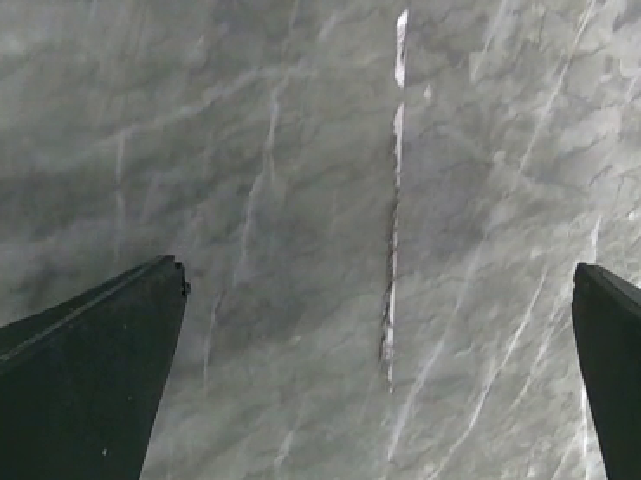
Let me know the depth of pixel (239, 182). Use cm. Roughly 15.8 cm
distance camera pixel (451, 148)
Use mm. Roughly 179 mm
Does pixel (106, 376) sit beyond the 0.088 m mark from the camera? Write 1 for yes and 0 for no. 1
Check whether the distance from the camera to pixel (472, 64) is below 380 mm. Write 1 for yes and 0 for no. 1
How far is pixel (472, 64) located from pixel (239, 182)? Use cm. Roughly 6.8 cm
